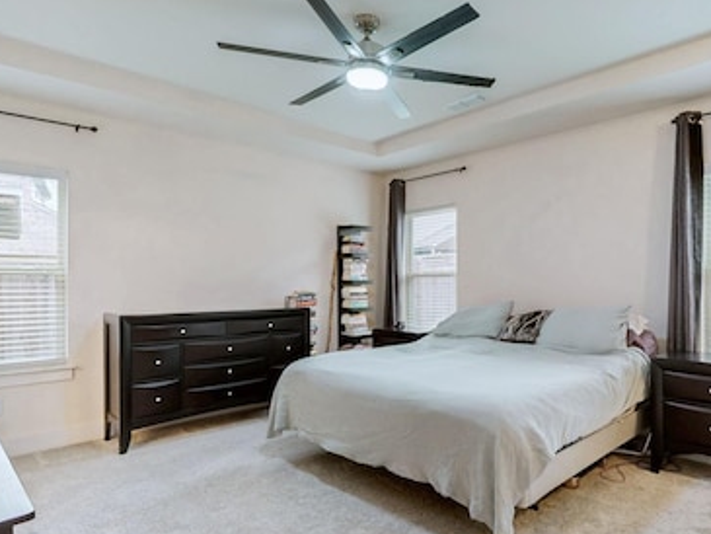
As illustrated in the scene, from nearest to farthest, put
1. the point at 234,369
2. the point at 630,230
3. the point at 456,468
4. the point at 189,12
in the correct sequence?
the point at 456,468, the point at 189,12, the point at 630,230, the point at 234,369

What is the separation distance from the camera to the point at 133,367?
3804mm

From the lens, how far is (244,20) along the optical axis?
293 cm

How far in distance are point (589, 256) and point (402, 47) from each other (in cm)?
244

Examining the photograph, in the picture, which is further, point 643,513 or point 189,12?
point 189,12

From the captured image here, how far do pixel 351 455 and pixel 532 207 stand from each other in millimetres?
2773

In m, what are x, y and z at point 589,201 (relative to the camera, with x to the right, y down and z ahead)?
(1.96, -0.54, 3.87)

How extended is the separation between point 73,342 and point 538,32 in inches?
154

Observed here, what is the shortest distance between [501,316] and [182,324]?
2566mm

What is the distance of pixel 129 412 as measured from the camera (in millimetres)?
3761

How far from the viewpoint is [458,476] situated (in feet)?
7.01

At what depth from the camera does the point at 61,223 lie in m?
4.12

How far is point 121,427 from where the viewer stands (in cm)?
371

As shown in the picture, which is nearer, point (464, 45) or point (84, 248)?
point (464, 45)

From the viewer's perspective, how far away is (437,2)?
2.57 metres

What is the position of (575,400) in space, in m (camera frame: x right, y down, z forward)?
(1.14, 0.69, 2.36)

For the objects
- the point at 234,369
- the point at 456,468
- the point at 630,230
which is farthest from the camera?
the point at 234,369

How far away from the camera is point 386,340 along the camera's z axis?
4.99 metres

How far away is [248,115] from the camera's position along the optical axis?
171 inches

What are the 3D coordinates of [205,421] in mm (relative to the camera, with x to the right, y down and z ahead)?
(-1208, 1311, 4393)

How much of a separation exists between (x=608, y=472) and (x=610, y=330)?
943mm

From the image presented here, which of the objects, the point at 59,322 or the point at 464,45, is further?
the point at 59,322

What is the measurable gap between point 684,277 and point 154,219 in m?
4.15
